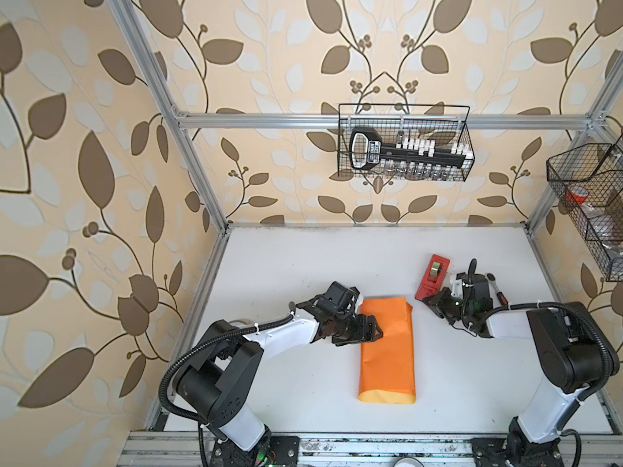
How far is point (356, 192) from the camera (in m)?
1.147
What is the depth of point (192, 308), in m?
1.065
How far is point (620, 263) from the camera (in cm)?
64.8
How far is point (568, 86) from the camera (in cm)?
87.0
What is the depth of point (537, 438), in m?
0.625
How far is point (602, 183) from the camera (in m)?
0.865
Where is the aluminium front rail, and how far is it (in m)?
(350, 466), 0.742 m
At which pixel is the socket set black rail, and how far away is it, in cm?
(367, 151), 85.8 cm
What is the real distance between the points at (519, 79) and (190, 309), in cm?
118.4
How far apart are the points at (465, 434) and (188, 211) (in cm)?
103.3
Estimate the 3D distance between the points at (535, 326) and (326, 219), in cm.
85.3
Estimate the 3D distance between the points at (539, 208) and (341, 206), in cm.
72.0
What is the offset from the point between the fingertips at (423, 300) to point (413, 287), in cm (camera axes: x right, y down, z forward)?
-2.1, -3.3, 6.4
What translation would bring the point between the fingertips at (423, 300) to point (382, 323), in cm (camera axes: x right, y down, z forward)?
-13.3, 5.0, -9.1
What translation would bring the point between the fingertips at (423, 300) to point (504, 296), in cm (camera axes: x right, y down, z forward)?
26.0, -1.0, 3.2
